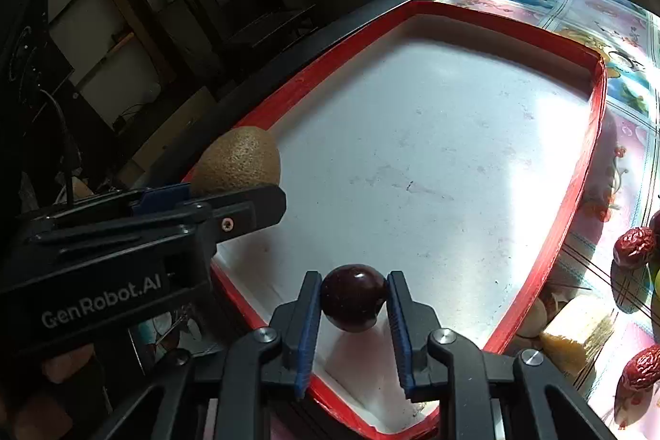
Question: How wide is the dark plum at (354, 292) where the fingers would close on it?
A) 0.009 m
B) 0.044 m
C) 0.015 m
D) 0.026 m
Answer: D

Question: Which is farther away in this picture, the dark plum at (354, 292) or the red-rimmed tray?
A) the red-rimmed tray
B) the dark plum
Answer: A

Question: Find the real distance, not the image one, between the red-rimmed tray at (436, 143) and the dark plum at (354, 292).
A) 0.077 m
B) 0.111 m
C) 0.037 m
D) 0.053 m
Answer: B

